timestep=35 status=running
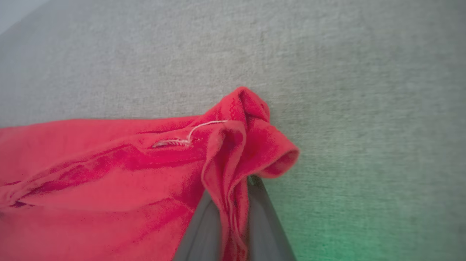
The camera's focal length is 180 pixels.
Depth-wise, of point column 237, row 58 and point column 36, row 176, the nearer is point column 237, row 58.
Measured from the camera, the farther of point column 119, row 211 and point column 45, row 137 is point column 45, row 137.
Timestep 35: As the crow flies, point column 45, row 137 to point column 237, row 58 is 18.0cm.
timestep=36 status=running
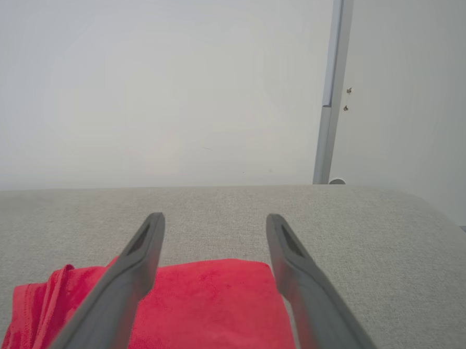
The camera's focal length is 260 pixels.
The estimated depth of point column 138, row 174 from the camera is 64.1cm.
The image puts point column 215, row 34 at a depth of 50.2cm.
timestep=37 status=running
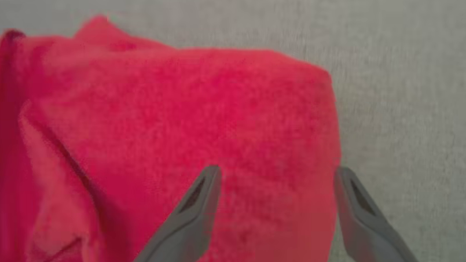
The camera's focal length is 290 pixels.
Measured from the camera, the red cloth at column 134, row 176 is 15.5cm away.
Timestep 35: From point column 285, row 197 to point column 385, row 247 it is 4.7cm.
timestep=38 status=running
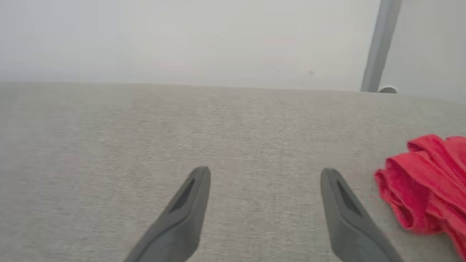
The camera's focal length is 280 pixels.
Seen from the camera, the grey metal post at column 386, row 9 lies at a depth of 47.2cm.
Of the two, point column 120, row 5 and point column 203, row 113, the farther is point column 120, row 5.
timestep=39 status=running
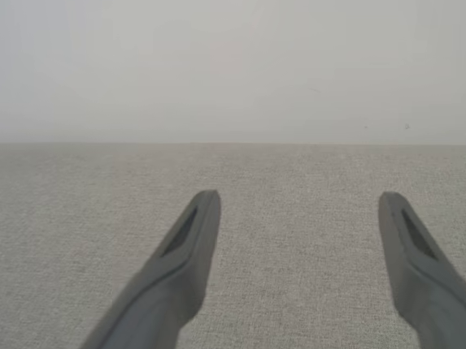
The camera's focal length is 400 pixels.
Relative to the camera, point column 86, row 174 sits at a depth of 45.6cm.
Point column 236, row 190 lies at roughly 38.2cm from the camera.
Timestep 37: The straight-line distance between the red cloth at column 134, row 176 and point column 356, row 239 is 11.4cm.
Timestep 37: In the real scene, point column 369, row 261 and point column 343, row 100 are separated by 12.6cm, point to point.
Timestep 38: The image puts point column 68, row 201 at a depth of 23.2cm.
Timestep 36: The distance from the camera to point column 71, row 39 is 50.0cm.
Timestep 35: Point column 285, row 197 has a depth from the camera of 9.4cm.
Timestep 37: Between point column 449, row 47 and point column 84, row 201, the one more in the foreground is point column 84, row 201.
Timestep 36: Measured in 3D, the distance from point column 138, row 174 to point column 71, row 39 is 32.3cm.
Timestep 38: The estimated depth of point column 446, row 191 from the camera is 17.3cm.
